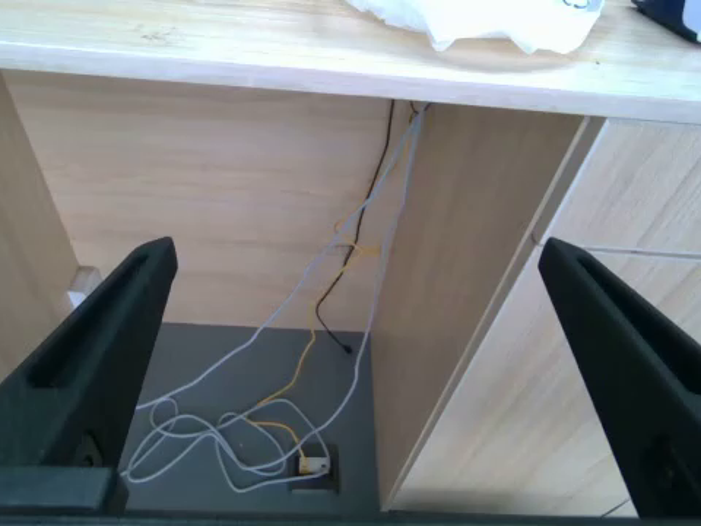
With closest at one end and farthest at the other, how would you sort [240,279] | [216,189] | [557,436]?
[557,436] → [216,189] → [240,279]

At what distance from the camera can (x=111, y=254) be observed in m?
1.17

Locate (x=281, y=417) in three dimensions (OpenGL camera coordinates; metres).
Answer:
(-0.175, -0.388, -1.212)

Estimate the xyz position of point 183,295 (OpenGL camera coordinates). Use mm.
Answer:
(-446, -89, -1280)

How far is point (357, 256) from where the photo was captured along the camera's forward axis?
1.17m

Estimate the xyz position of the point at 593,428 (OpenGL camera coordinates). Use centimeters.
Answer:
(35.1, -24.1, -72.0)

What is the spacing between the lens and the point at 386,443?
42.39 inches

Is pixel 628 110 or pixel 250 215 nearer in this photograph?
pixel 628 110

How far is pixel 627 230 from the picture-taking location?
0.43 m

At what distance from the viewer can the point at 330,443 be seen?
118.3 centimetres

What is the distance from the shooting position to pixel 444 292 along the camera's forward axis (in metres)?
0.73

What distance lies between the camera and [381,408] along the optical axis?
1.14 meters

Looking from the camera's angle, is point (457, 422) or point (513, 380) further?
point (457, 422)

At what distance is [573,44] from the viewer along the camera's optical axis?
0.34 m

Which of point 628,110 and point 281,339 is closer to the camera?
point 628,110

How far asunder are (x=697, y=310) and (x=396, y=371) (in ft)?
2.05

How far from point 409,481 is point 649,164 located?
0.71 metres

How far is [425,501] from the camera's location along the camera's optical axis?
0.96m

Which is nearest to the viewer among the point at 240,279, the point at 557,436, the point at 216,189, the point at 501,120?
the point at 501,120

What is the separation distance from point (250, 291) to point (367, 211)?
0.40 meters

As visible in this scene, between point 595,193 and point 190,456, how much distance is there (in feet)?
3.46

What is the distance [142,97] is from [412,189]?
538 mm

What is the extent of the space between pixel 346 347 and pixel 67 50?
1.11m
